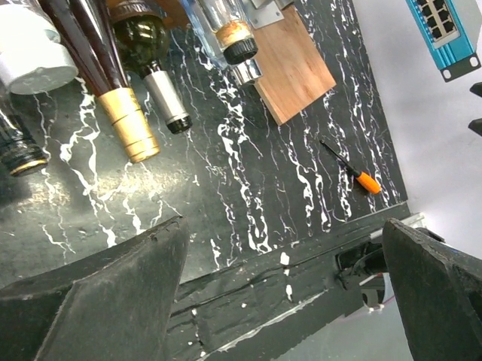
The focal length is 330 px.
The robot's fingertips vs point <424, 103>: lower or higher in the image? Lower.
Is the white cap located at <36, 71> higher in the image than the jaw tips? Yes.
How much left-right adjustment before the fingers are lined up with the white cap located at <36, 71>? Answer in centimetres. 11.9 cm to the left.
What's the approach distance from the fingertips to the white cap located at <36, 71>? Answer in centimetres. 5.8 cm.
